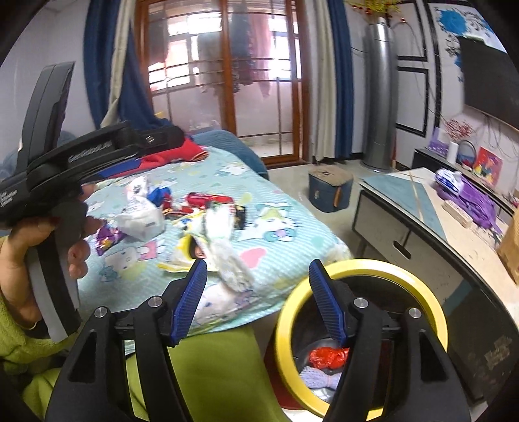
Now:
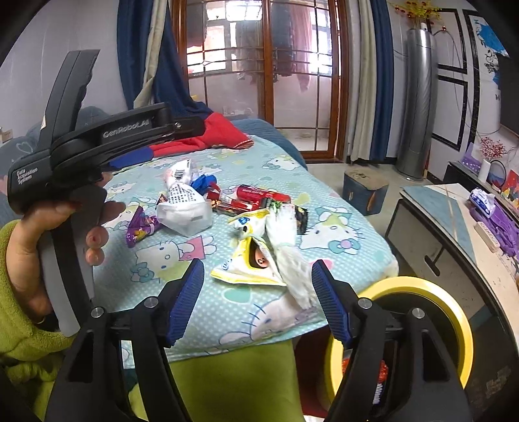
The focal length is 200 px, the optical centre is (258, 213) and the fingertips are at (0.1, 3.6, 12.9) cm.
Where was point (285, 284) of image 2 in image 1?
[217, 270]
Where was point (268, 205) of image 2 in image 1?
[210, 207]
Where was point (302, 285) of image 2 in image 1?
[229, 269]
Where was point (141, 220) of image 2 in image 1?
[106, 231]
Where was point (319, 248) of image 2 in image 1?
[254, 238]
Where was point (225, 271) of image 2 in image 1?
[169, 263]
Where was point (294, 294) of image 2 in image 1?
[224, 277]
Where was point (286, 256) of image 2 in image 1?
[217, 246]
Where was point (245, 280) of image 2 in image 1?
[185, 269]
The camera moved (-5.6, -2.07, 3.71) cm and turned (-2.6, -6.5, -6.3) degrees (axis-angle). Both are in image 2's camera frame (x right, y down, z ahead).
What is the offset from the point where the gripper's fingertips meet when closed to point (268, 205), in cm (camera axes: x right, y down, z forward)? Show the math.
Match in image 1: (210, 207)
Lens distortion: small
Without the rotation = (210, 207) rotated by (2.6, 6.5, 6.3) degrees = (235, 194)
Parallax in x = 235 - 268 = -33 px
Pixels from centre = 235 - 258 = -23 px
Depth = (focal length * move right - pixels from centre * move ahead) / parallax = (200 * (-5.6) - (-23) * 3.71) / (-33) = (-1120 - (-85.33)) / (-33) = -1034.67 / (-33) = 31.4 cm
Right of the camera ≈ 1.7 cm
Down from the camera ≈ -1.1 cm
From the fingertips = (right, down, depth) - fingertips = (1.7, -1.1, 31.4) - (0.1, 3.6, 12.9) = (1.6, -4.7, 18.5) cm
Would the fingertips close on that exact spot? no
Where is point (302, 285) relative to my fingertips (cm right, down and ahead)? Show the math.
Match in image 1: (229, 269)
Lens distortion: too large to triangulate
Depth ≈ 18.1 cm
Right of the camera ≈ 4.3 cm
Down from the camera ≈ 7.0 cm
From the fingertips = (right, down, depth) - fingertips = (4.3, 7.0, 18.1) - (0.1, 3.6, 12.9) = (4.2, 3.4, 5.2) cm
Would the fingertips close on that exact spot? no
